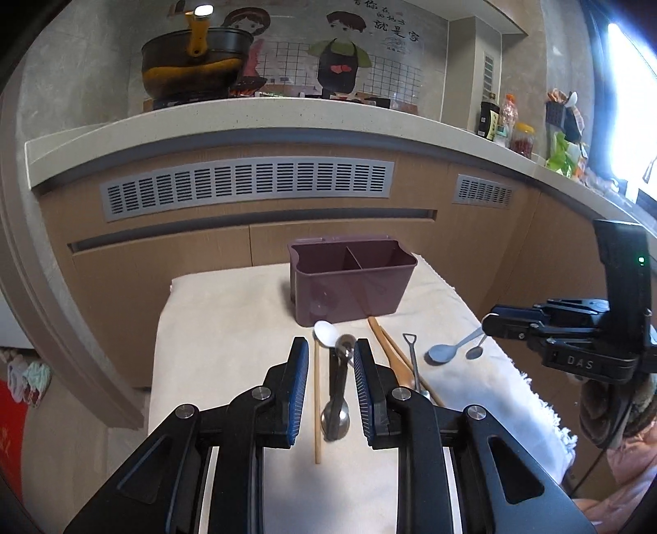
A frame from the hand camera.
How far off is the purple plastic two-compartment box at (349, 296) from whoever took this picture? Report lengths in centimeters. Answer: 36.9 cm
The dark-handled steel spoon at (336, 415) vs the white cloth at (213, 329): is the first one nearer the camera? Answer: yes
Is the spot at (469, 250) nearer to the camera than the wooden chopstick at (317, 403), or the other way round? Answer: the wooden chopstick at (317, 403)
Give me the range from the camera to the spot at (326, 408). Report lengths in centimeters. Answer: 27.4 cm
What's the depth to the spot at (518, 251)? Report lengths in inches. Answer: 28.2 in
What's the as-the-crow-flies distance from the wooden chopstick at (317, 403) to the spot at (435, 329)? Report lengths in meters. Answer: 0.239 m
